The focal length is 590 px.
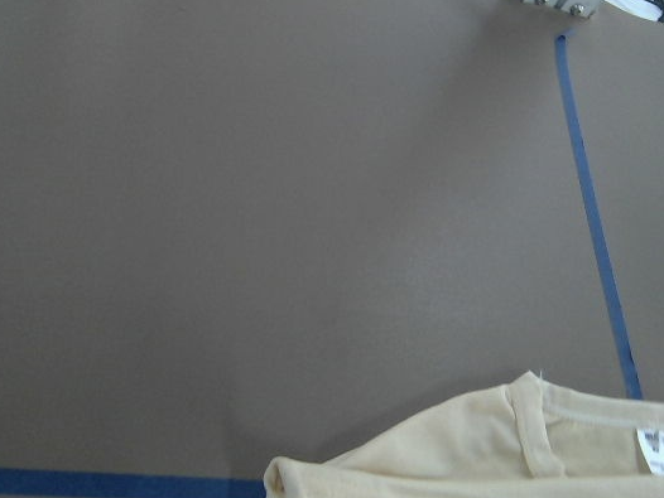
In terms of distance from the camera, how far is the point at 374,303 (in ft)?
1.027

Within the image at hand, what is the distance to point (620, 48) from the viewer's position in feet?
1.557

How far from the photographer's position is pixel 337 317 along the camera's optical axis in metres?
0.304

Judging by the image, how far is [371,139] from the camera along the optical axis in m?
0.365

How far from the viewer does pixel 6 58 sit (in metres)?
0.327

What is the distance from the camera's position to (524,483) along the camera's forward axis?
0.918 feet

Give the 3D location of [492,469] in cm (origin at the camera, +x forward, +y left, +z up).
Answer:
(28.4, -7.8, -10.8)

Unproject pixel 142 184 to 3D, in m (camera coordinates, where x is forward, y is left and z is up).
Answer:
(0.311, 0.100, 0.034)

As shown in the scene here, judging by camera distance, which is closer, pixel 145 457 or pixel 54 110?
pixel 145 457

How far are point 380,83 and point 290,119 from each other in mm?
73

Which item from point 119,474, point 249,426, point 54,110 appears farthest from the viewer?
point 54,110

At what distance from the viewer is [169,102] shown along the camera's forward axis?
34.1cm

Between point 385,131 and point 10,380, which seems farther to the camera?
point 385,131

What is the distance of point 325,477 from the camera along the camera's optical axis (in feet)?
0.832

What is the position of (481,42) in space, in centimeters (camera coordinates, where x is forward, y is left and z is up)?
(43.5, -11.1, 15.4)

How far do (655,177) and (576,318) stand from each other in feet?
0.482

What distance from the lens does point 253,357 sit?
0.930ft

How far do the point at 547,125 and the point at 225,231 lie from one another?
24.3 centimetres

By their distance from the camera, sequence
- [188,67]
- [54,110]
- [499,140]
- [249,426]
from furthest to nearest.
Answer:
1. [499,140]
2. [188,67]
3. [54,110]
4. [249,426]

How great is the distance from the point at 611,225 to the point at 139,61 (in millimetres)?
314

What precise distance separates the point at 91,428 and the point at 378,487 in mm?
127

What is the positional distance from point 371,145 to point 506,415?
0.575 ft
